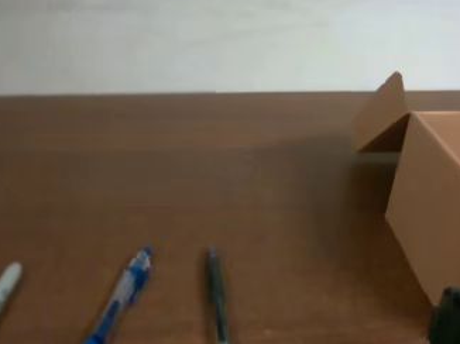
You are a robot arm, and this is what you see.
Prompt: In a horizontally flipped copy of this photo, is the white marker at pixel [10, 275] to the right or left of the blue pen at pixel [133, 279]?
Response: Right

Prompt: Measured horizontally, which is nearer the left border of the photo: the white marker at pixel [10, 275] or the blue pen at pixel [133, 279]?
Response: The white marker

